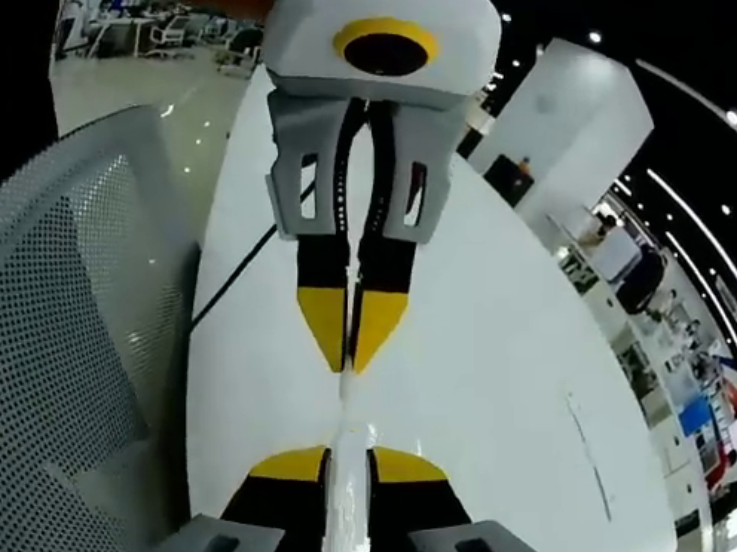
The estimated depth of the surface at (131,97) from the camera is 82in.
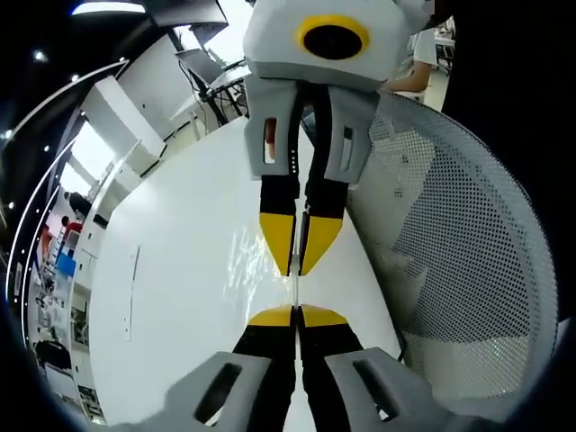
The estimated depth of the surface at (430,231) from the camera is 7in.
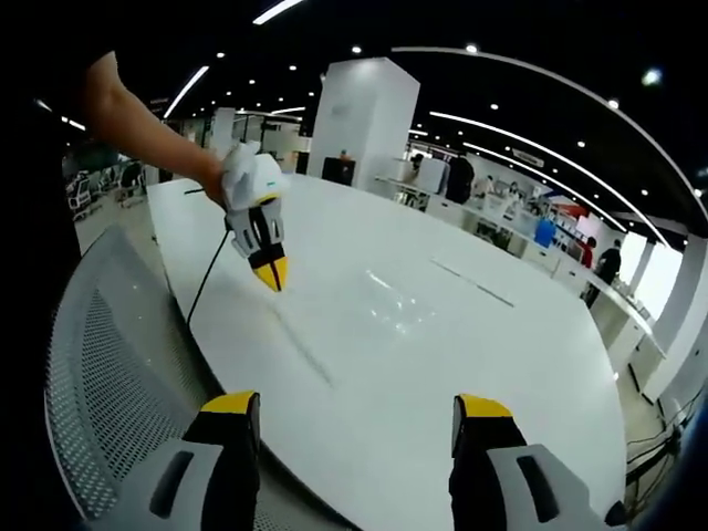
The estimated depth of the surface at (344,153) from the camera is 100in.
